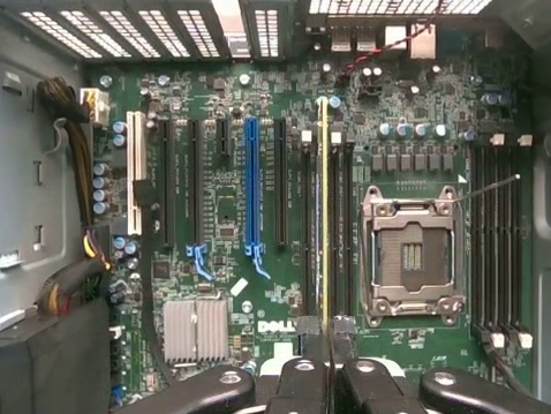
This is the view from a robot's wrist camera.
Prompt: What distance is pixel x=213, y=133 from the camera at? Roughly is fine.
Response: Around 0.33 m

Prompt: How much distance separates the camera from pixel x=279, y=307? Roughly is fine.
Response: Around 0.33 m

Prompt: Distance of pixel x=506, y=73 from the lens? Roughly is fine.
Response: Around 0.33 m

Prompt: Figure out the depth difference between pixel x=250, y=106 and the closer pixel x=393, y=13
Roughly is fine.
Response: Around 0.04 m

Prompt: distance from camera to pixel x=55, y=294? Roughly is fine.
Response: Around 0.27 m

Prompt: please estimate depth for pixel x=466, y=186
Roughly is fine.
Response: Around 0.33 m

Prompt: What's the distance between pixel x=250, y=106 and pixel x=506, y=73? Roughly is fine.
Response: Around 0.19 m

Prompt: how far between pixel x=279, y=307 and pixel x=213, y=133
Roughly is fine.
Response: Around 0.14 m

